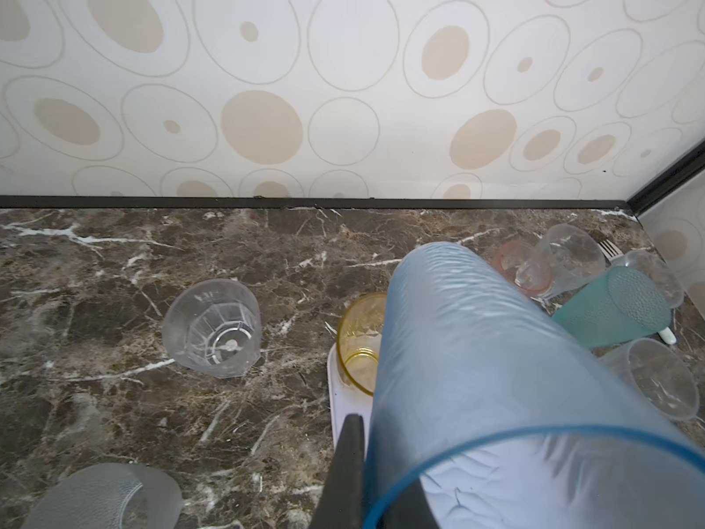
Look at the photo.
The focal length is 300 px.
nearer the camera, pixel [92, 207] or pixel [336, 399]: pixel [336, 399]
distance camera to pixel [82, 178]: 44.3 cm
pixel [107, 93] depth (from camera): 35.6 cm
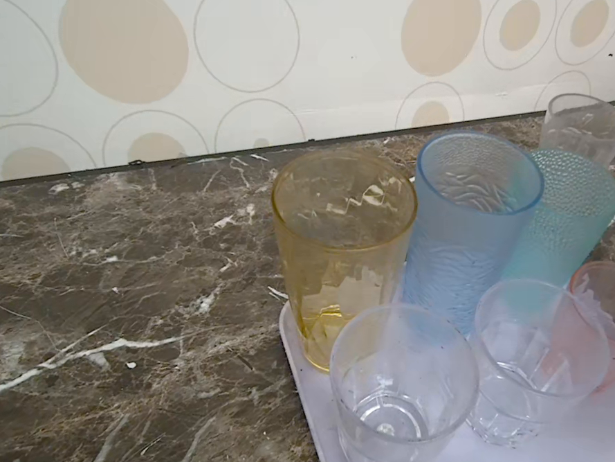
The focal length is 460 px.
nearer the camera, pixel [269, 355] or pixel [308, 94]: pixel [269, 355]
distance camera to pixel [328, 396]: 33.3 cm
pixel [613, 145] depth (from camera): 41.7 cm
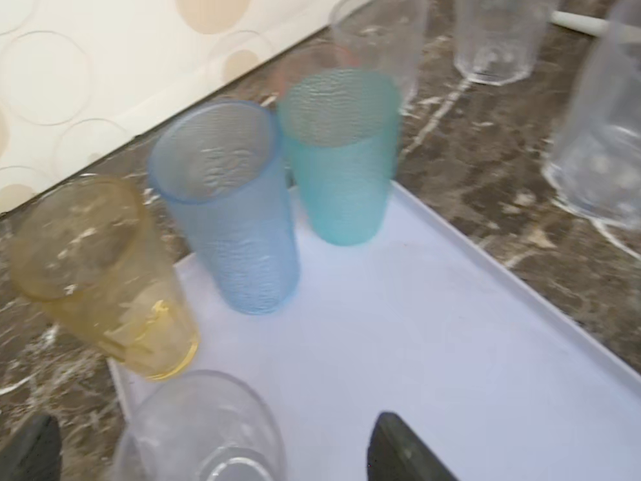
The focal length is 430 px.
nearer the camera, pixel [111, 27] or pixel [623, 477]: pixel [623, 477]
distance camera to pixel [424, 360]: 31.6 cm
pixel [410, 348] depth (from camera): 32.0 cm
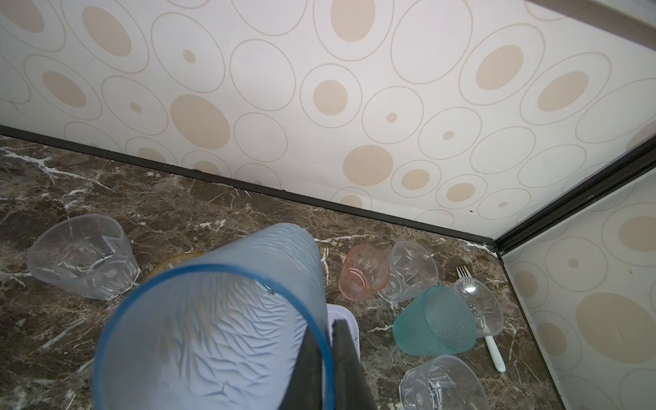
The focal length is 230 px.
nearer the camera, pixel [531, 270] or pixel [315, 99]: pixel [315, 99]
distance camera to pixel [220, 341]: 12.8 cm
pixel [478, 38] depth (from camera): 30.9 cm
